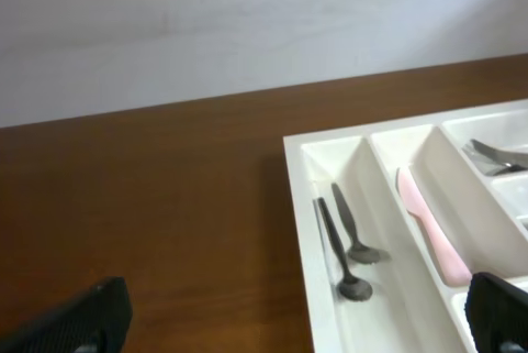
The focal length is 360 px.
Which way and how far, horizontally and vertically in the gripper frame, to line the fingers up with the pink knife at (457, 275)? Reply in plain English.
Move the gripper 5.2 in right and 5.6 in down.
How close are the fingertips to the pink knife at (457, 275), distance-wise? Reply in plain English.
About 9.9 in straight-line.
